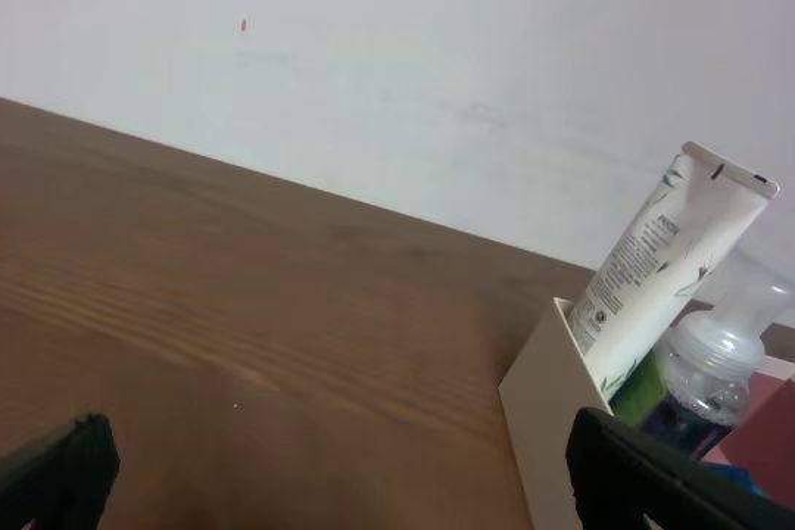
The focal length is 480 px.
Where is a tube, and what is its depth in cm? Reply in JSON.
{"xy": [711, 196], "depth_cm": 24.6}
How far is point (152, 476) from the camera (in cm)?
25.0
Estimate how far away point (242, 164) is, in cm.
61.4
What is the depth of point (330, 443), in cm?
29.5
